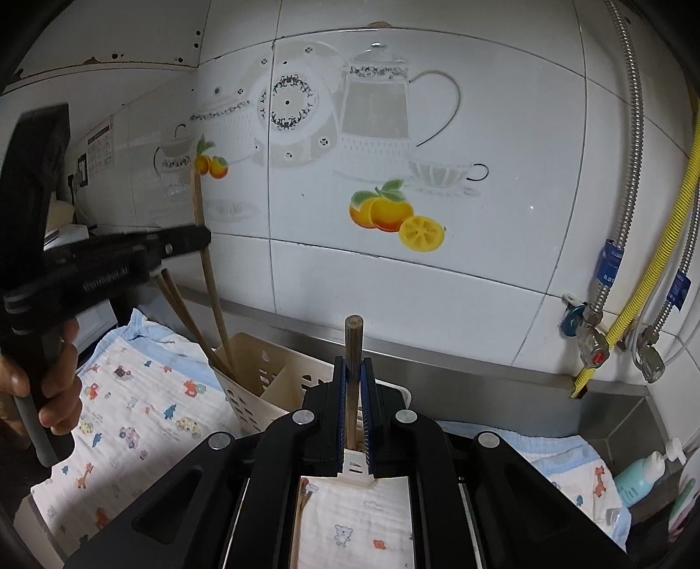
The surface at <453, 392> or the surface at <400, 113>: which one is nearer the camera?
Answer: Comparing the surface at <453, 392> with the surface at <400, 113>, the nearer to the camera is the surface at <400, 113>.
Which has the larger depth value, the surface at <382, 160> or the surface at <162, 367>?
Answer: Comparing the surface at <162, 367> and the surface at <382, 160>, the more distant object is the surface at <162, 367>.
In terms of distance to the camera, which is greater: the surface at <500, 355> or the surface at <539, 316>?
Answer: Of the surface at <500, 355> and the surface at <539, 316>, the one sitting further away is the surface at <500, 355>.
Let me know the depth of the surface at <316, 504>. [millimeters]
Answer: The surface at <316, 504> has a depth from the camera of 242 millimetres.
Kindly provide the distance between the surface at <316, 504> and the surface at <162, 367>. [millimeters]
Answer: distance from the surface at <316, 504> to the surface at <162, 367> is roughly 353 millimetres
